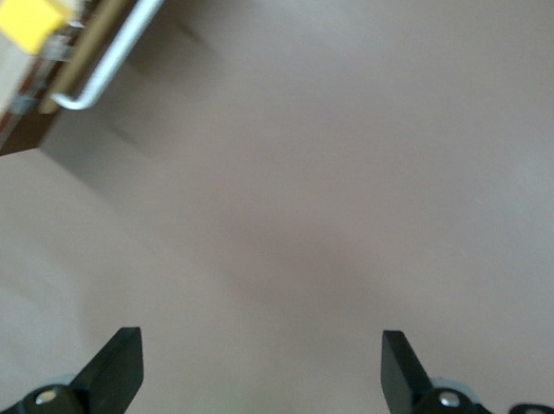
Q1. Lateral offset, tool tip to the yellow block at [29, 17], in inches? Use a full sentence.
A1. To line the gripper up with the yellow block at [29, 17], it needs to move 9.4 inches to the left.

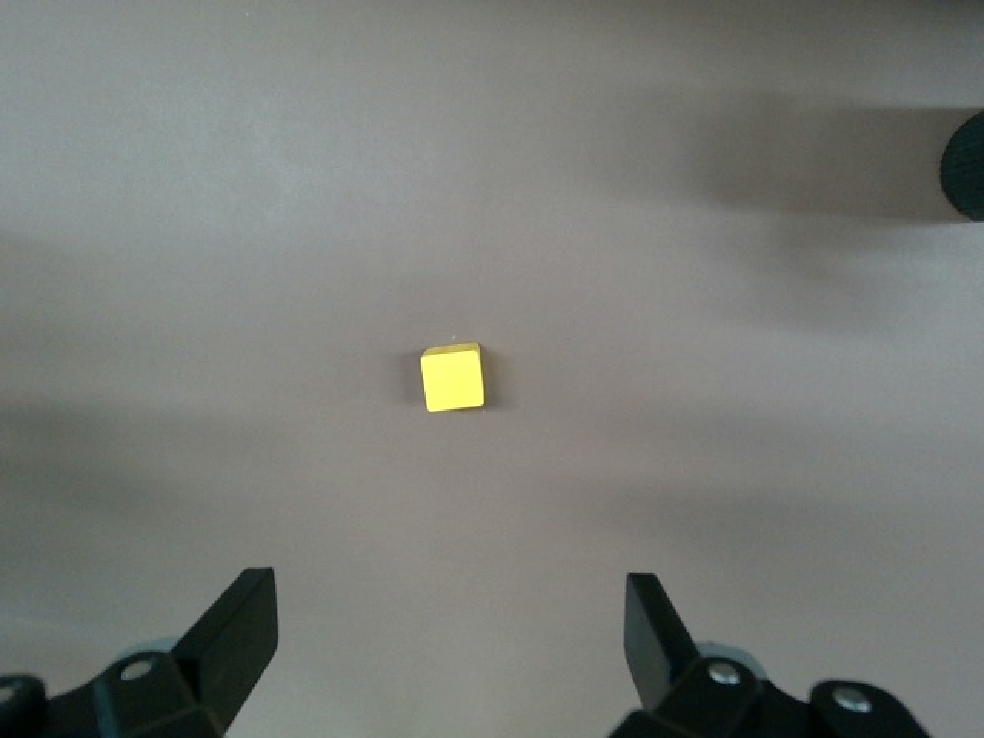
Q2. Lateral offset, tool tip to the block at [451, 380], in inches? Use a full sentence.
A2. To line the gripper up with the block at [451, 380], it needs to move 1.0 inches to the left.

